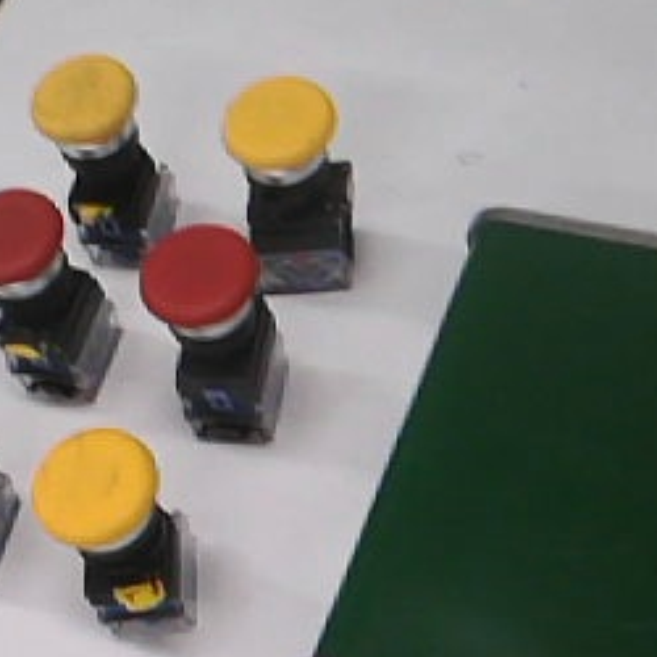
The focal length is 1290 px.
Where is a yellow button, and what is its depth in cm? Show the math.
Location: (282, 119)
Edges: (224, 123), (335, 123)
Apparent span = 335 − 224 = 111 px
Actual span ≈ 3.7 cm
Distance from the camera = focal length × actual span ÷ apparent span = 1290 × 3.7 ÷ 111 = 43.0 cm
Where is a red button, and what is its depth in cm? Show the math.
Location: (201, 271)
Edges: (140, 275), (258, 275)
Apparent span = 258 − 140 = 118 px
Actual span ≈ 3.7 cm
Distance from the camera = focal length × actual span ÷ apparent span = 1290 × 3.7 ÷ 118 = 40.4 cm
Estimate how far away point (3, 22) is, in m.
0.58
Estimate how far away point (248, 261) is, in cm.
39.8
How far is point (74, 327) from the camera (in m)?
0.45
